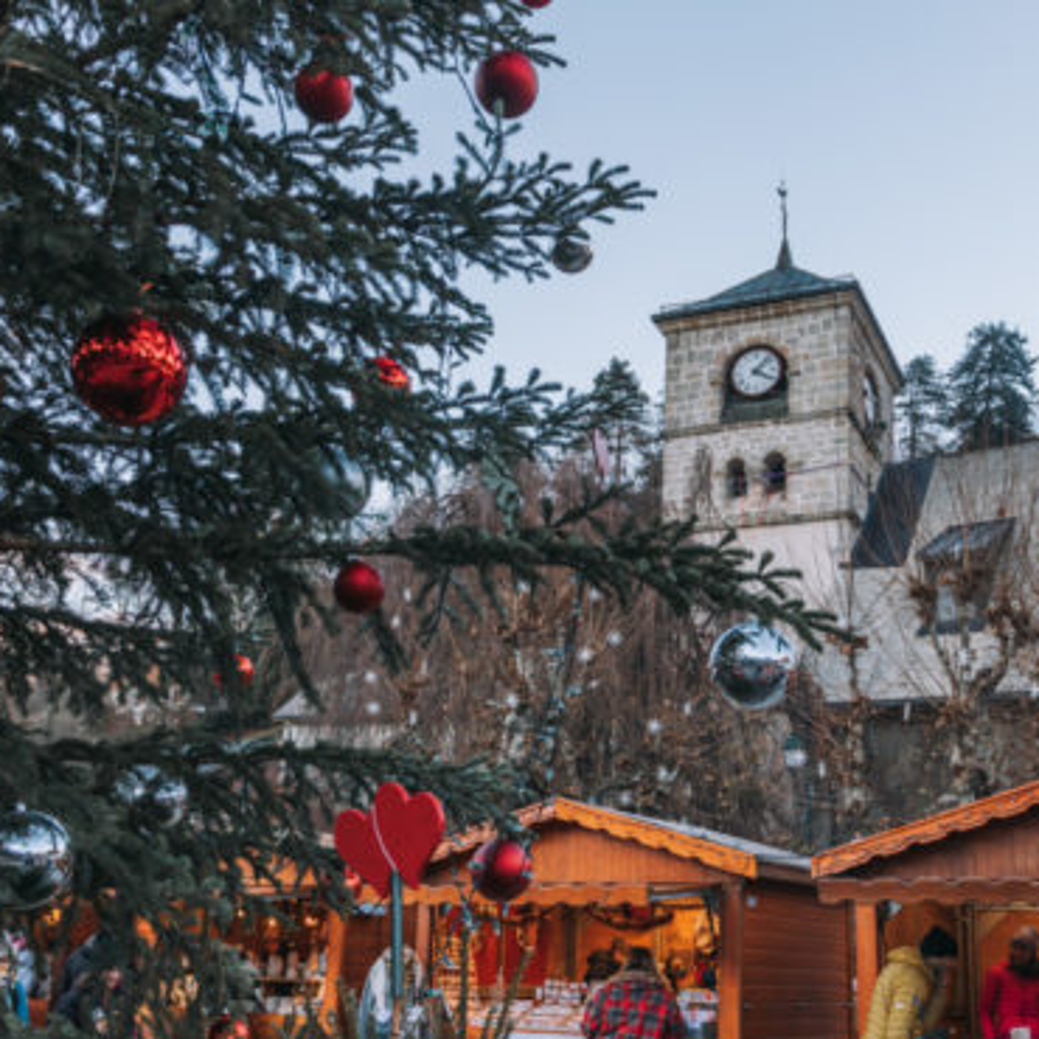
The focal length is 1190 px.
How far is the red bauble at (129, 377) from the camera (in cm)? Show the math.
Opposite edges: (70, 370), (188, 370)
True size: about 28.0 cm
Size in the image = 188 - 70 = 118 px
Depth = focal length * true size / size in the image = 1190 * 28.0 / 118 = 282.4 cm
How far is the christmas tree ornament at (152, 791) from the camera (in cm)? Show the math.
Opposite edges: (119, 777), (189, 812)
True size: about 24.6 cm
Size in the image = sqrt((189 - 119)^2 + (812 - 777)^2) = 78 px
Depth = focal length * true size / size in the image = 1190 * 24.6 / 78 = 375.3 cm
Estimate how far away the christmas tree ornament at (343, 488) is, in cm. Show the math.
Opposite edges: (331, 450), (362, 513)
True size: about 22.0 cm
Size in the image = sqrt((362 - 331)^2 + (513 - 450)^2) = 70 px
Depth = focal length * true size / size in the image = 1190 * 22.0 / 70 = 374.0 cm
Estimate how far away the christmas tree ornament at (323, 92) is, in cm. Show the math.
Opposite edges: (293, 96), (354, 96)
True size: about 19.2 cm
Size in the image = 354 - 293 = 61 px
Depth = focal length * true size / size in the image = 1190 * 19.2 / 61 = 374.6 cm
